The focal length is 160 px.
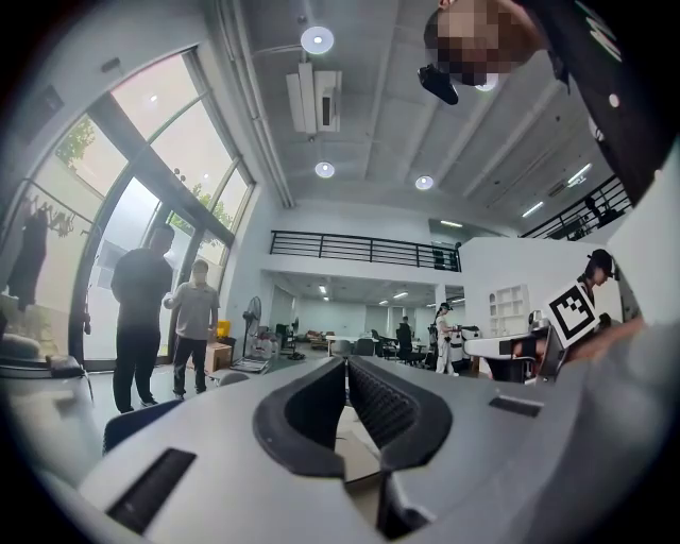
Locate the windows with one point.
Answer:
(128, 211)

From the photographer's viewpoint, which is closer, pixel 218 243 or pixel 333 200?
pixel 218 243

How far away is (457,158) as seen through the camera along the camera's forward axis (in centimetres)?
384.1

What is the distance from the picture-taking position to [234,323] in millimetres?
3031

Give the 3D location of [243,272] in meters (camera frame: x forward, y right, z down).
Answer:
(3.397, -2.349, -0.061)

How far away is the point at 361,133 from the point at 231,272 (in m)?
4.83

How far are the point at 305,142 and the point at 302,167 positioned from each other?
884 millimetres

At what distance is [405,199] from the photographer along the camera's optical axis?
202.67 inches

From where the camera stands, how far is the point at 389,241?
15.348 feet

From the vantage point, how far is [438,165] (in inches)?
166.09

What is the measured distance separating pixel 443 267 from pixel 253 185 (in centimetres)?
618.6

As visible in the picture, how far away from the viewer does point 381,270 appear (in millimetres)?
4279

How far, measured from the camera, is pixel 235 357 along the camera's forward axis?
2648mm

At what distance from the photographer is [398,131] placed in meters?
3.40

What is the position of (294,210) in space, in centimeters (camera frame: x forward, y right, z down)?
(496.4, -163.4, -212.5)

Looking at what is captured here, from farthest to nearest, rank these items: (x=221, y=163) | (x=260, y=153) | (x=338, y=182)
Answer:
(x=338, y=182)
(x=260, y=153)
(x=221, y=163)

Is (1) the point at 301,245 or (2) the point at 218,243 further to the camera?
(1) the point at 301,245

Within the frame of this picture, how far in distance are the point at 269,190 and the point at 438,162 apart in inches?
211.19
